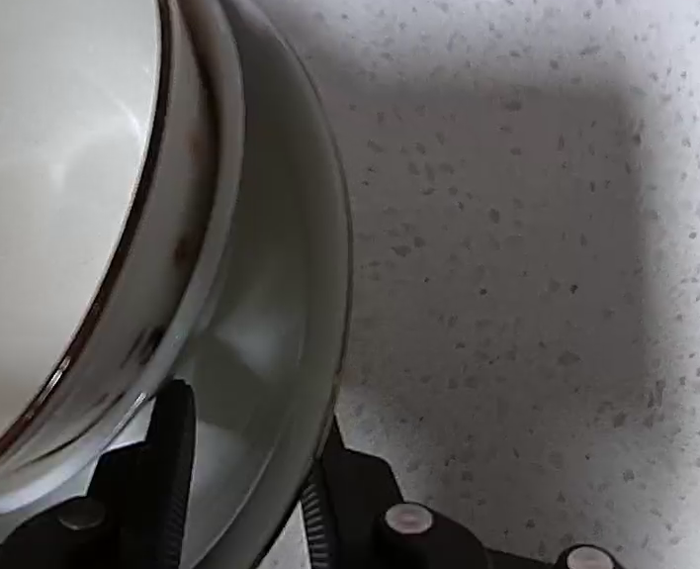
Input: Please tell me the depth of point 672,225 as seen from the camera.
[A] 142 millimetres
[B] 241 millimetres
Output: A
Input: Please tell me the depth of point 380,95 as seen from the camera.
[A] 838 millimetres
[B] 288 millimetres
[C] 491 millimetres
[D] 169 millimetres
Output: D
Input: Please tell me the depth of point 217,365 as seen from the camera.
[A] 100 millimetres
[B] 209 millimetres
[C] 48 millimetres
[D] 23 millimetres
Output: A
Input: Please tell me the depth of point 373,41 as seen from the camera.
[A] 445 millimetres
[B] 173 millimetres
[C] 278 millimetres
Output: B
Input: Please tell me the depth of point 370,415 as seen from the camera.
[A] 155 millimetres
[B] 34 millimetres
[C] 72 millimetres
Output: A
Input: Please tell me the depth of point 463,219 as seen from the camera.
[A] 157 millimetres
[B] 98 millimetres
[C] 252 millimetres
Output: A
